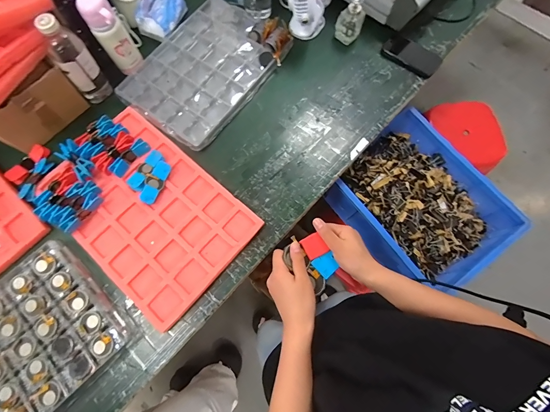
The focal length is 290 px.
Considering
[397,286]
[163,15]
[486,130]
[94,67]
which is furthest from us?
[486,130]

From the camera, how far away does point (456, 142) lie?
1.186 m

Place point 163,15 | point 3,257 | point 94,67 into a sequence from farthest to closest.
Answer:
point 163,15 → point 94,67 → point 3,257

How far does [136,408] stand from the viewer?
47.80 inches

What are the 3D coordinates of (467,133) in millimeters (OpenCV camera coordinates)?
(727, -275, 1150)

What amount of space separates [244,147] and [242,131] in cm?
4.9

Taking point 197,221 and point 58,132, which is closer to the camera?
point 197,221

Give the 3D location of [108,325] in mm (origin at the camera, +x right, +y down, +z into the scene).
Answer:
(-355, 254, 603)

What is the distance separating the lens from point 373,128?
2.626 ft

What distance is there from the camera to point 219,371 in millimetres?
1174

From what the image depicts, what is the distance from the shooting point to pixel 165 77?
802mm

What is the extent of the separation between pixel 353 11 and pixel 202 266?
2.596 ft

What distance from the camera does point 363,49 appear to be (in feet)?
2.937

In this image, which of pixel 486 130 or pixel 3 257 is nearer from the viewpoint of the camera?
pixel 3 257

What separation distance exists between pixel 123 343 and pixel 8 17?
0.700 metres

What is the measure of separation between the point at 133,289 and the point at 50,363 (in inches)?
8.19

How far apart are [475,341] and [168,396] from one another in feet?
4.162

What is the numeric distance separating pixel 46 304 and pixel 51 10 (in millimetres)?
659

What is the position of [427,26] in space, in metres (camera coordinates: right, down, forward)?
(0.463, -0.551, 0.916)

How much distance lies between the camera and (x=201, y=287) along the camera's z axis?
64.7 centimetres

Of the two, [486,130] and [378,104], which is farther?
[486,130]

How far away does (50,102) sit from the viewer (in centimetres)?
70.3

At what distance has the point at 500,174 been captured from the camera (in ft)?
5.843
